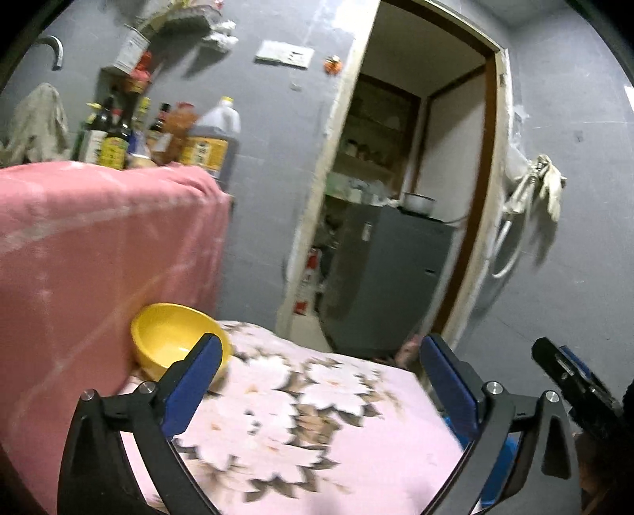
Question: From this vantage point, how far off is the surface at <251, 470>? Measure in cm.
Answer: 17.7 cm

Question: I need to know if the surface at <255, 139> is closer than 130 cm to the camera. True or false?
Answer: true

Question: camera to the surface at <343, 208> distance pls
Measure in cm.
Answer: 183.8 cm

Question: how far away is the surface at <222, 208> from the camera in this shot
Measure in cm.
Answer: 47.7 cm

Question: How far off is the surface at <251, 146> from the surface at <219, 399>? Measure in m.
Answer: 0.637 m

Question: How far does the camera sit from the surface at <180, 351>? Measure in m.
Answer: 0.313 m

